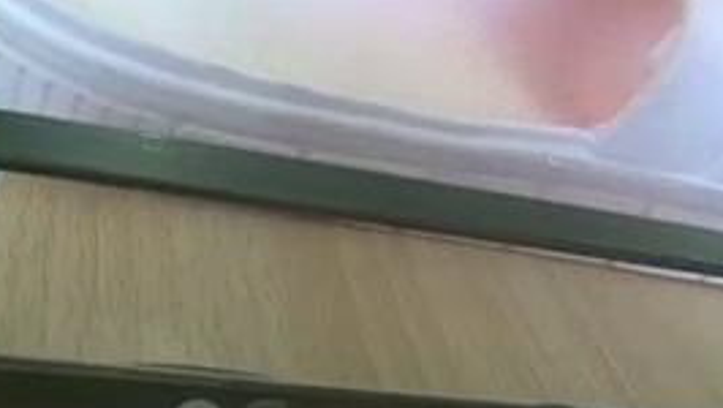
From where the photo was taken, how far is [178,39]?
0.526 ft

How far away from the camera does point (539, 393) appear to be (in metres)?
0.145

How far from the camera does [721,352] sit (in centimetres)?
17.3

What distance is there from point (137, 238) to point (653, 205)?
0.105 m

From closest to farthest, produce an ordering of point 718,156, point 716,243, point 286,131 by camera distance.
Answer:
point 716,243
point 286,131
point 718,156

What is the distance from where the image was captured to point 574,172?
178mm

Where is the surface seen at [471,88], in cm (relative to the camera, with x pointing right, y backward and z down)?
(2.3, -19.4, -2.4)

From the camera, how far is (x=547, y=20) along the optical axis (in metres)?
0.228

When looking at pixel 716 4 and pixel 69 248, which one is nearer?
pixel 69 248

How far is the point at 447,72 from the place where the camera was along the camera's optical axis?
0.655ft

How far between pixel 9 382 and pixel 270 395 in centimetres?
3.7

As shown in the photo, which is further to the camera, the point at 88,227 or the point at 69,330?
the point at 88,227

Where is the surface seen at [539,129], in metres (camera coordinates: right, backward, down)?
(0.034, -0.175, -0.014)

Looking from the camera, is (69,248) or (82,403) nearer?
(82,403)

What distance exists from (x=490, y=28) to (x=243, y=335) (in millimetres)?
130

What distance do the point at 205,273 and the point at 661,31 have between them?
0.356 feet

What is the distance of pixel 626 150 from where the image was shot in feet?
0.597

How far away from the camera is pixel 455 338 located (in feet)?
0.495

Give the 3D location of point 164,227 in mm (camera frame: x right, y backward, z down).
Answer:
(-35, -155, 4)

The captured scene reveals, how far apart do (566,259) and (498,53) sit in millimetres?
62

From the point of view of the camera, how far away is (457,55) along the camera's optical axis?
212 millimetres

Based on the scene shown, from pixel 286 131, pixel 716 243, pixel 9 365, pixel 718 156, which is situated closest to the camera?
pixel 9 365
